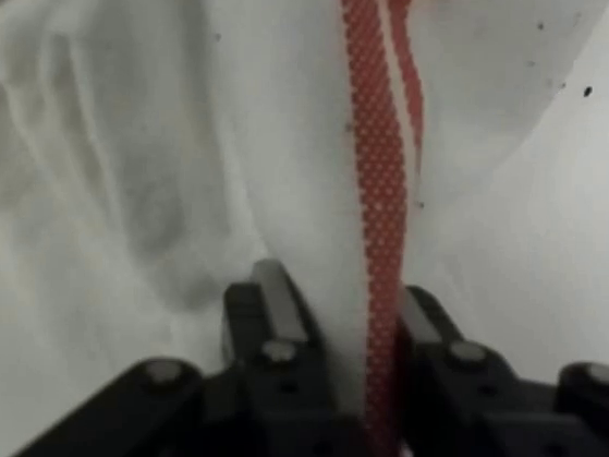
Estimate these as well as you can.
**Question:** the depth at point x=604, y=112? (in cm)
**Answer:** Estimated at 24.6 centimeters.

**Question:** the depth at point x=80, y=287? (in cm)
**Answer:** Estimated at 20.2 centimeters.

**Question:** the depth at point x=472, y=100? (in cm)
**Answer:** Estimated at 19.2 centimeters.

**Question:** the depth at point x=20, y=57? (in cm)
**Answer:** Estimated at 17.1 centimeters.

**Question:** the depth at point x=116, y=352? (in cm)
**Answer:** Estimated at 20.4 centimeters.

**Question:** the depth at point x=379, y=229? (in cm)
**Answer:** Estimated at 15.2 centimeters.

